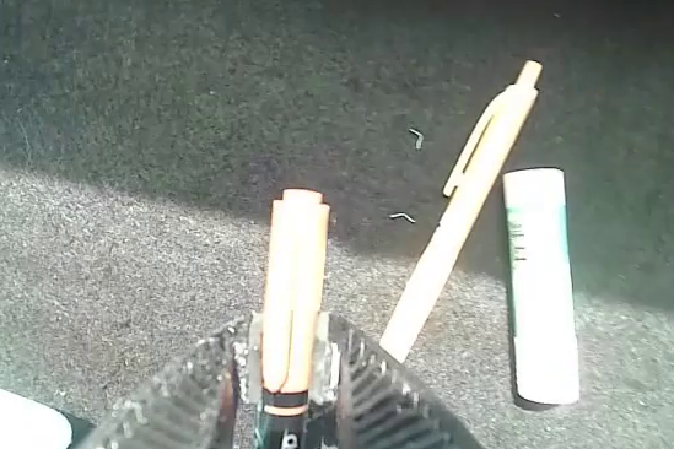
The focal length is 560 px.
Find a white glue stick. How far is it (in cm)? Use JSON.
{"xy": [544, 324], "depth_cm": 21.3}
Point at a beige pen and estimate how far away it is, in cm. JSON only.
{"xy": [486, 150], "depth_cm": 21.5}
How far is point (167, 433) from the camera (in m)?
0.095
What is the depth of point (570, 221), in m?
0.222
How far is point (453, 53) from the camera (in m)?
0.224
